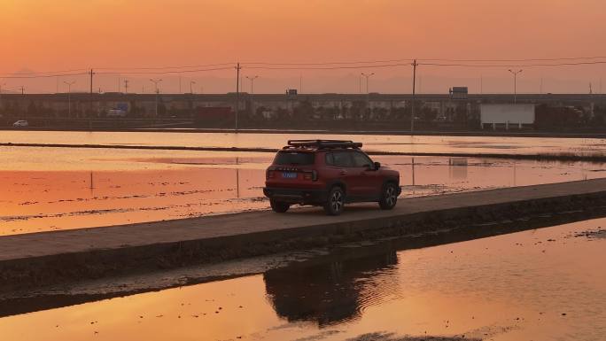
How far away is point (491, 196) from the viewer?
29172mm

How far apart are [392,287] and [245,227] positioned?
595 cm

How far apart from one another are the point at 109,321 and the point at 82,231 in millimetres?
7383

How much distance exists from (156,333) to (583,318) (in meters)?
5.74

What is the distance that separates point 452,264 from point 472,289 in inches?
109

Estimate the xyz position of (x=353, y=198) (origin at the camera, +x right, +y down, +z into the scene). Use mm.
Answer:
(1316, 732, 24125)

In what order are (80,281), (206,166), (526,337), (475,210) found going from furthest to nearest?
(206,166) → (475,210) → (80,281) → (526,337)

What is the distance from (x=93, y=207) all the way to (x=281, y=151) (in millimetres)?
7123

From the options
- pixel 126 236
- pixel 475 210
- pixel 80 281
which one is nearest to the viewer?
pixel 80 281

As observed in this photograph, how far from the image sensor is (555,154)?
6694cm

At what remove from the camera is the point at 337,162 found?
78.4ft

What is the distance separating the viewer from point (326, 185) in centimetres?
2303

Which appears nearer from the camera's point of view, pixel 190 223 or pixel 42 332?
pixel 42 332

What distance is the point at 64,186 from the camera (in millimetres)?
36531

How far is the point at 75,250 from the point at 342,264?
4948 millimetres

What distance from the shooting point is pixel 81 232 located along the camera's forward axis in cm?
1934

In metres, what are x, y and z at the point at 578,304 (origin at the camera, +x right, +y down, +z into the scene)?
(4.04, 1.96, 13.66)

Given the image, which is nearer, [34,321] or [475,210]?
[34,321]

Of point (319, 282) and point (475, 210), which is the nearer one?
point (319, 282)

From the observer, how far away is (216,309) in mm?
13297

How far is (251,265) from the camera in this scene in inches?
695

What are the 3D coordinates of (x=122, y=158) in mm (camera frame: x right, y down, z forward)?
(-11463, -732, 59375)

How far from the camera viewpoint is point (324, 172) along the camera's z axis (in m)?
23.1
